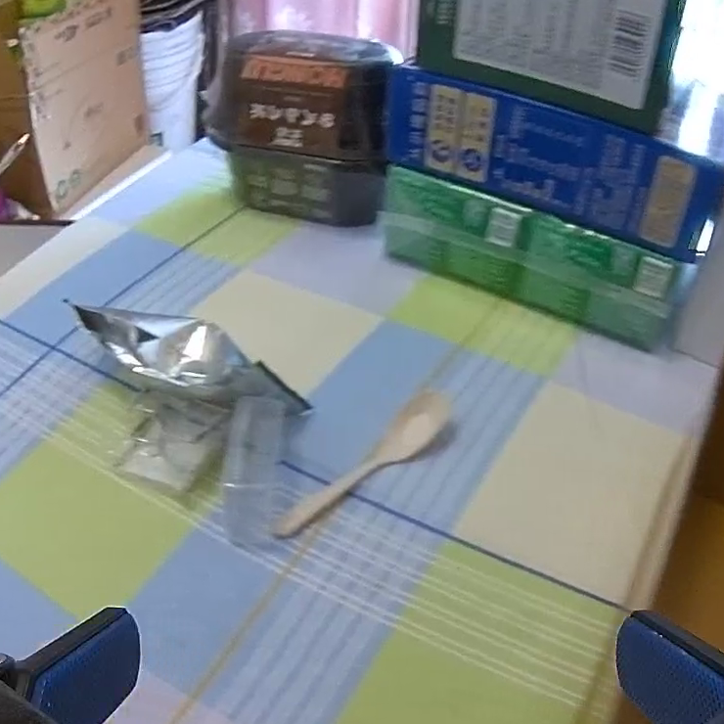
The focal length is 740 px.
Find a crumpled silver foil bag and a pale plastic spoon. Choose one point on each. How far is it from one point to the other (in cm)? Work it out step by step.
Crumpled silver foil bag: at (174, 353), depth ≈ 50.0 cm
Pale plastic spoon: at (370, 464), depth ≈ 50.6 cm
Gap across the image ≈ 15.6 cm
Depth gap = 50.6 - 50.0 = 0.6 cm
Total distance = √(gap across the image² + depth gap²) = √(15.6² + 0.6²) = 15.6 cm
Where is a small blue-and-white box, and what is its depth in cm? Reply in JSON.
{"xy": [254, 469], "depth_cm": 45.0}
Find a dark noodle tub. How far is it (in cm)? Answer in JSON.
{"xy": [301, 126], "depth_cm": 62.4}
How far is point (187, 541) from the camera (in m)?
0.462
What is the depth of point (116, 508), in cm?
47.7
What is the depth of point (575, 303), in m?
0.605
